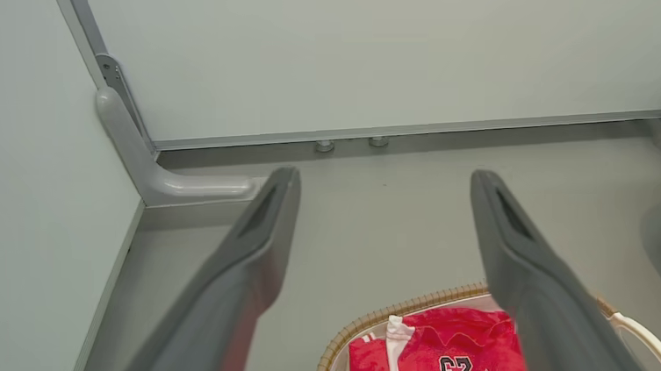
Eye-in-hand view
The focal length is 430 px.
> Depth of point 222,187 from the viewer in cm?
63.8
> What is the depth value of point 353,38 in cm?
61.8
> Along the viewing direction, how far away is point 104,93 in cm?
52.2
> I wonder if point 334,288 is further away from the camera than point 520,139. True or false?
False.
